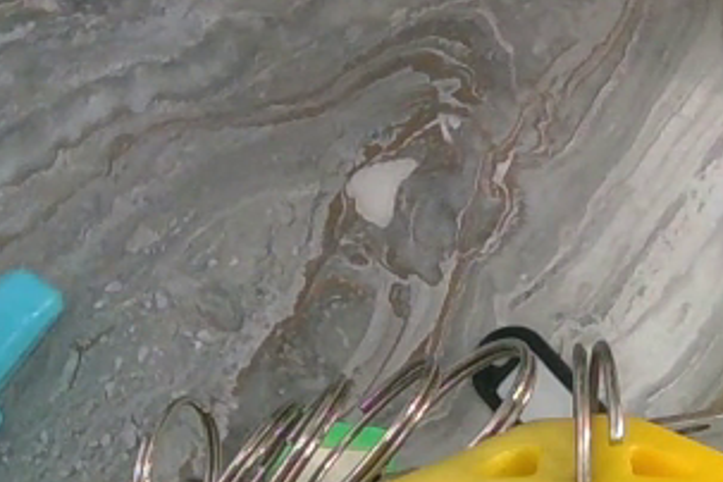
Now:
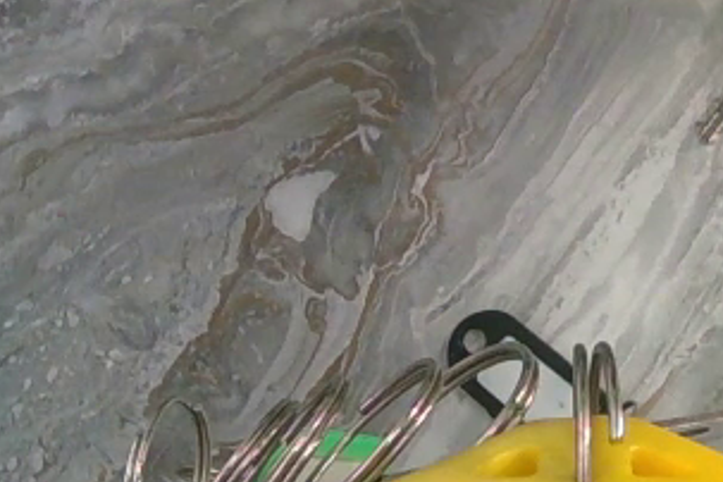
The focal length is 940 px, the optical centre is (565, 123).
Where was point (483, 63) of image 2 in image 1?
[561, 53]
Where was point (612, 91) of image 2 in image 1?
[691, 83]
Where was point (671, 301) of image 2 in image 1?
out of view
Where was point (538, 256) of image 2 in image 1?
[619, 245]
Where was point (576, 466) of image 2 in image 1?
on the gripper
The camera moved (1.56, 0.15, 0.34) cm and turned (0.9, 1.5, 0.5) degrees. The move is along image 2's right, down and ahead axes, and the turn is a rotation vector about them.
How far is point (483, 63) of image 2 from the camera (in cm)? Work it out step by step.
Same point in image 1: (561, 53)
Lens distortion: small
Without the rotation = (561, 53) rotated by (-0.9, -1.5, -0.5) degrees = (536, 68)
Shift in x = 536 − 483 = 53 px
Pixels from centre = 536 − 565 = -29 px
Depth = (focal length × move right − pixels from centre × move ahead) / shift = (940 × 1.56 − (-29) × 0.34) / 53 = (1466.4 − (-9.86)) / 53 = 1476.26 / 53 = 27.9 cm
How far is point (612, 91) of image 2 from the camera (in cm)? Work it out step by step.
Same point in image 1: (691, 83)
Lens distortion: small
Without the rotation = (691, 83) rotated by (-0.9, -1.5, -0.5) degrees = (666, 97)
Shift in x = 666 − 612 = 54 px
Pixels from centre = 666 − 565 = 101 px
Depth = (focal length × move right − pixels from centre × move ahead) / shift = (940 × 1.56 − 101 × 0.34) / 54 = (1466.4 − 34.34) / 54 = 1432.06 / 54 = 26.5 cm
